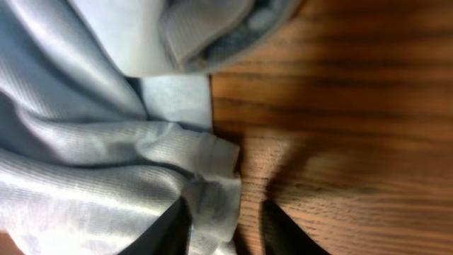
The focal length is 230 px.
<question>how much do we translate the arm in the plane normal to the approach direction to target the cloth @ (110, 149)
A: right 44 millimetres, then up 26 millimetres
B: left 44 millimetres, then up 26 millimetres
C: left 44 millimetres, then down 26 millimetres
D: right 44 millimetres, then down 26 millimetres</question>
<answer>B</answer>
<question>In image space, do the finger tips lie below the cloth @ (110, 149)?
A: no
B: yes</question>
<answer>B</answer>
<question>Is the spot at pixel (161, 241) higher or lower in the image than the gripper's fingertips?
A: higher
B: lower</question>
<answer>B</answer>
